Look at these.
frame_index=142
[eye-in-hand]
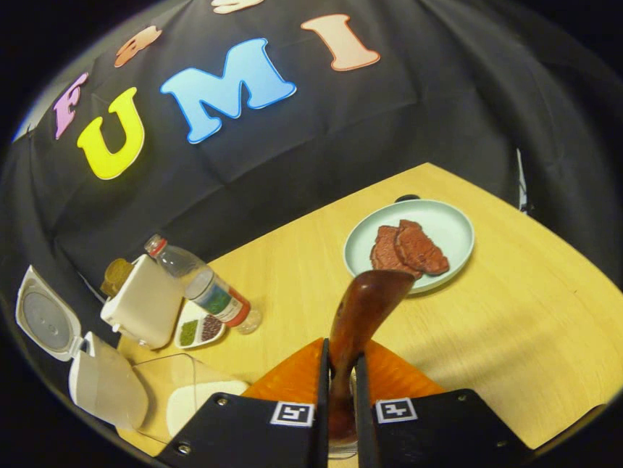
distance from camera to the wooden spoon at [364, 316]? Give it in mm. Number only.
88
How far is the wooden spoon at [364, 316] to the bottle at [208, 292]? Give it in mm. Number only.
275
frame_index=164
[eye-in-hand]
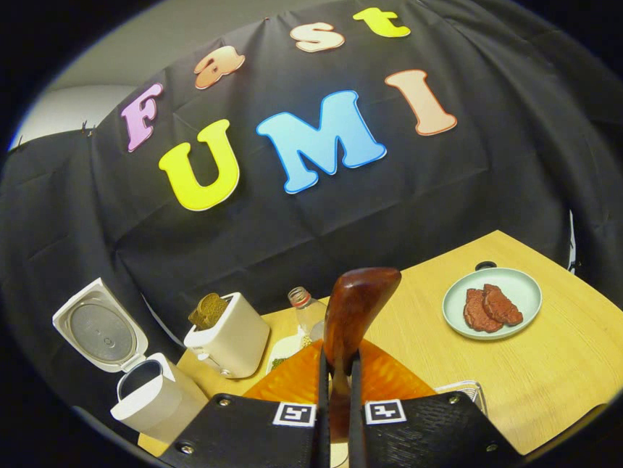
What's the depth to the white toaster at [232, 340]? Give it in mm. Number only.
475
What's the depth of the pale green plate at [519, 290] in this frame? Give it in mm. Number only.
308
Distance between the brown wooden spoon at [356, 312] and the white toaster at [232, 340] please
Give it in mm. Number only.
500
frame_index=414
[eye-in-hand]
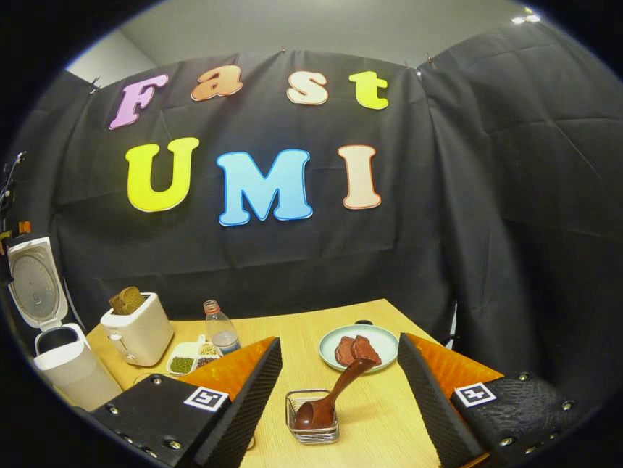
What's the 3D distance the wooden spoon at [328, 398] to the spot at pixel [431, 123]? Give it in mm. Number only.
1293
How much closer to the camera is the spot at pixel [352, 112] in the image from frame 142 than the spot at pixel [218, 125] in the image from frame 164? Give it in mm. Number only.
144
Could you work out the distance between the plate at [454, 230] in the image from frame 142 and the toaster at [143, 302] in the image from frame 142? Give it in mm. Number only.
641
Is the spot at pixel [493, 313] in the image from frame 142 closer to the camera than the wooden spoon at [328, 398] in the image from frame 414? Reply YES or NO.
YES
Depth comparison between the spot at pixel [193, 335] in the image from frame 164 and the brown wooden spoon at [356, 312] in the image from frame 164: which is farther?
spot at pixel [193, 335] in the image from frame 164
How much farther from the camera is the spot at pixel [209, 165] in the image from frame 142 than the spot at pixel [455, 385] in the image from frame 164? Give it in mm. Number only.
411
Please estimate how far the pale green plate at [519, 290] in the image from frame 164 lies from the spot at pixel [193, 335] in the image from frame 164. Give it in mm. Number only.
714
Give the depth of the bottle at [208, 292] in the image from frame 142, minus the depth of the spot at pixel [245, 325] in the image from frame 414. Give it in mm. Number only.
-390
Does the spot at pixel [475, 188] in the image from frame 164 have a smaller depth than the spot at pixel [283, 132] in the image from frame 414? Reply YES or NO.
YES
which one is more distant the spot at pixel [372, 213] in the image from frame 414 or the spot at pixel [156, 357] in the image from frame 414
spot at pixel [372, 213] in the image from frame 414
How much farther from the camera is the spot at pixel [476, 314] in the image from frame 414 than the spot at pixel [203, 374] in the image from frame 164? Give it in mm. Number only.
178
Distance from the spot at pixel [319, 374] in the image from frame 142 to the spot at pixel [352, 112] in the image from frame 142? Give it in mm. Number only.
690
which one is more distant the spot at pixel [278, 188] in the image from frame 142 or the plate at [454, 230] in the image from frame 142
spot at pixel [278, 188] in the image from frame 142
